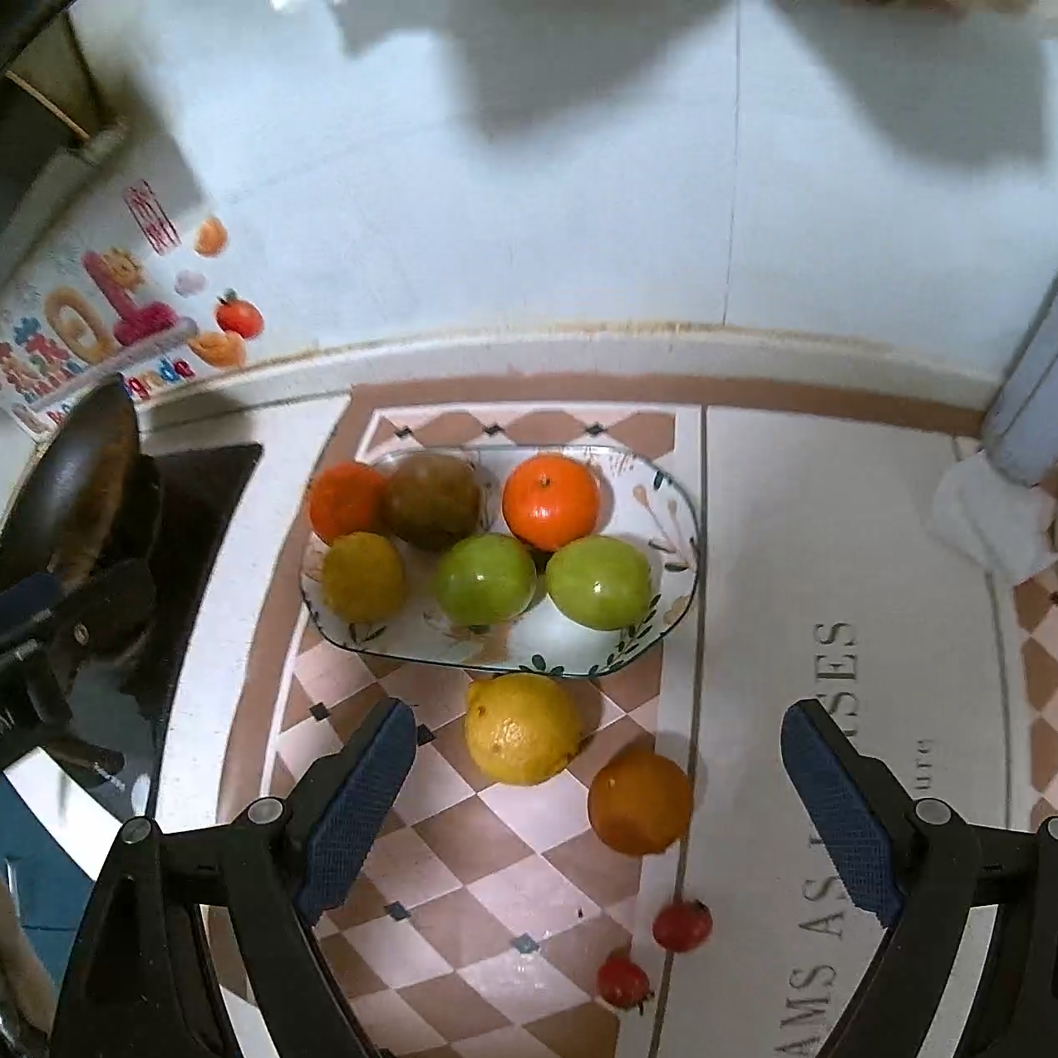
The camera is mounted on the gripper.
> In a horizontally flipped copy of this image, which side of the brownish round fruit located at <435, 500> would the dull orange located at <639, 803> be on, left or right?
Left.
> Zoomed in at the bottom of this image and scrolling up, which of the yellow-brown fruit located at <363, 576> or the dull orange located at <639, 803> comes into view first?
The dull orange.
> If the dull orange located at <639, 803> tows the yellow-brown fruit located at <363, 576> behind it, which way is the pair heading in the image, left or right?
Right.
